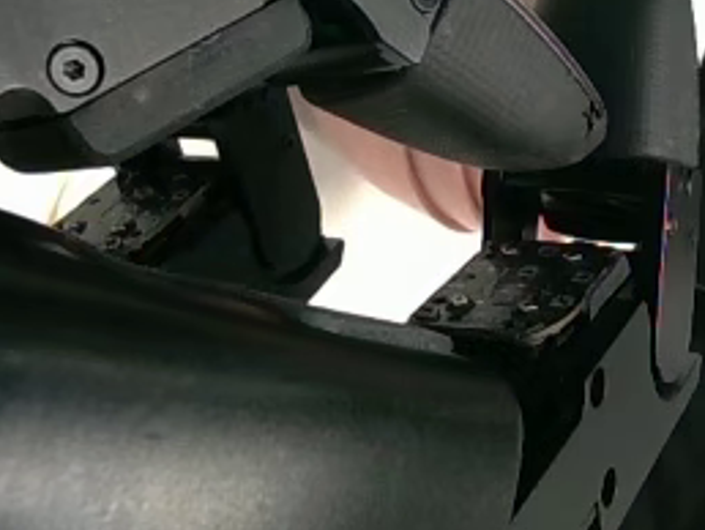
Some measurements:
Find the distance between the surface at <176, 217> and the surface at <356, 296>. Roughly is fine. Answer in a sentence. It comes to 0.27 m.
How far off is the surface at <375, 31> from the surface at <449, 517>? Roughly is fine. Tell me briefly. 0.04 m or so.
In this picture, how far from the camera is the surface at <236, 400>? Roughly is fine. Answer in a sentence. It's about 0.07 m away.
